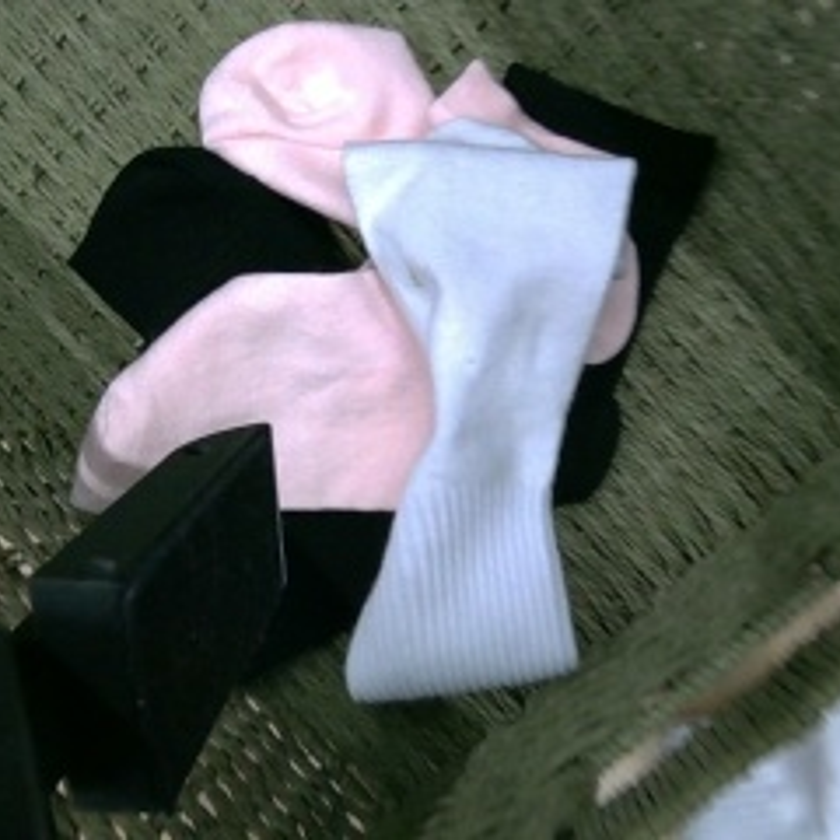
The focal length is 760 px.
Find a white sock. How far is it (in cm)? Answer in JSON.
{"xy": [491, 215], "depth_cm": 20.3}
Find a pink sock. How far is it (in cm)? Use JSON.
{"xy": [288, 355], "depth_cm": 23.3}
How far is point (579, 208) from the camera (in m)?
0.203
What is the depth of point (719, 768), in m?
0.148
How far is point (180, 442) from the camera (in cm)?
23.6
